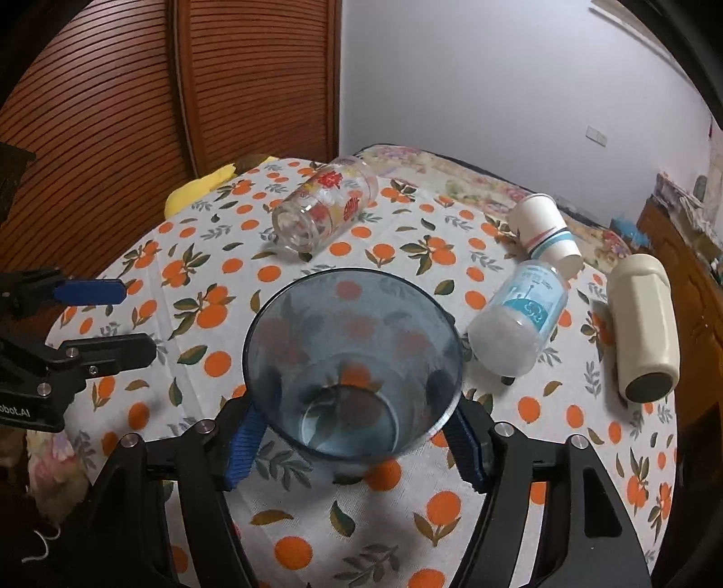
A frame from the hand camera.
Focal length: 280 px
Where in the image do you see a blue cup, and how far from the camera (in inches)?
353,362, 5.4 inches
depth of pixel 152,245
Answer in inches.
10.3
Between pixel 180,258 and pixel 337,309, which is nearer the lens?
pixel 337,309
